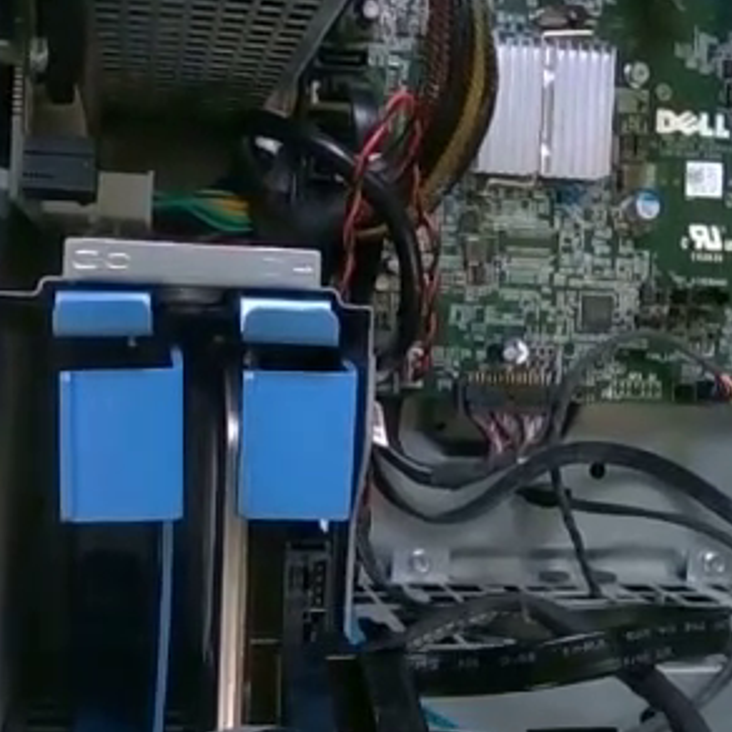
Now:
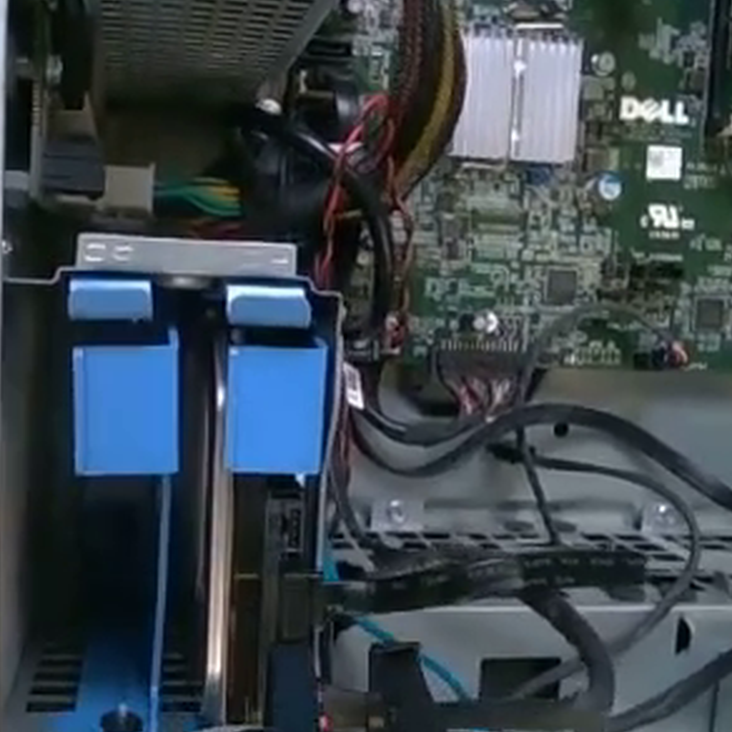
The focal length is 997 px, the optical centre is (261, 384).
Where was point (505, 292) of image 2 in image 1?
[535, 319]
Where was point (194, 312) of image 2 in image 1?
[200, 335]
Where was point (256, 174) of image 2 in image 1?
[266, 190]
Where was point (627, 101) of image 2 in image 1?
[664, 114]
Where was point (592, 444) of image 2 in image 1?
[632, 486]
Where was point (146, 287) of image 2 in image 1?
[145, 299]
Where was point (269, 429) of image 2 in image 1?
[290, 467]
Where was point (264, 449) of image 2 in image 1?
[283, 491]
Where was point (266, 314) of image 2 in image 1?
[287, 330]
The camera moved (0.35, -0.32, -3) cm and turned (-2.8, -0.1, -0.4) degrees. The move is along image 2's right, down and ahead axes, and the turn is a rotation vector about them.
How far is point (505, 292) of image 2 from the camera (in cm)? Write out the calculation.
In image 1: (535, 319)
Lens distortion: small
Without the rotation = (535, 319) rotated by (2.8, 0.1, 0.4) degrees = (539, 272)
Shift in x = 539 − 505 = 34 px
Pixels from centre = 539 − 261 = 278 px
Depth = (focal length × move right − pixels from centre × move ahead) / shift = (997 × 0.35 − 278 × (-3)) / 34 = (348.95 − (-834)) / 34 = 1182.95 / 34 = 34.8 cm
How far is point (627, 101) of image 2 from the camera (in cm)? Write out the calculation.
In image 1: (664, 114)
Lens distortion: small
Without the rotation = (664, 114) rotated by (2.8, 0.1, 0.4) degrees = (674, 64)
Shift in x = 674 − 627 = 47 px
Pixels from centre = 674 − 261 = 413 px
Depth = (focal length × move right − pixels from centre × move ahead) / shift = (997 × 0.35 − 413 × (-3)) / 47 = (348.95 − (-1239)) / 47 = 1587.95 / 47 = 33.8 cm
